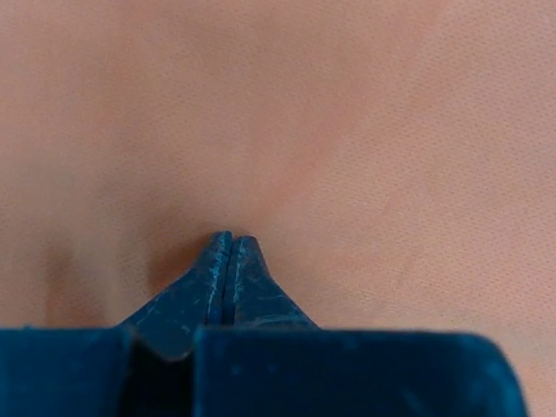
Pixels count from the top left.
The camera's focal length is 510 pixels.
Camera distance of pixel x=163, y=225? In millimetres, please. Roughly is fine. 149 mm.
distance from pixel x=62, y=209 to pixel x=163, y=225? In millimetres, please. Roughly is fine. 30 mm.
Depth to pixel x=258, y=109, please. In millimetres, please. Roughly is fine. 142 mm.
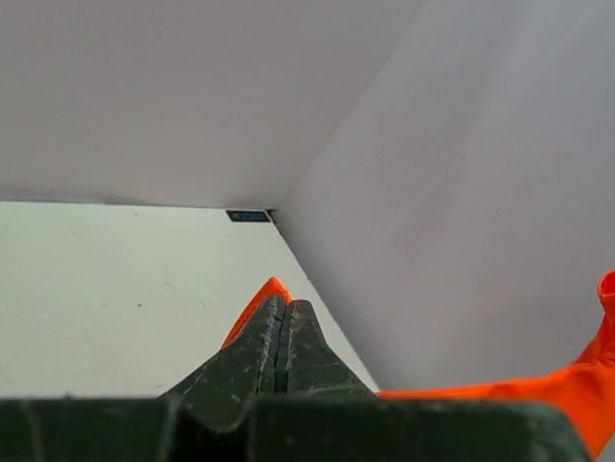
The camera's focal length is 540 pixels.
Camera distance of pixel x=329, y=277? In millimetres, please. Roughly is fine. 1135 mm.
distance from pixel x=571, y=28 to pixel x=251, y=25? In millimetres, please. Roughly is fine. 480 mm.
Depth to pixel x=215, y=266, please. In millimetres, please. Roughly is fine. 985 mm.
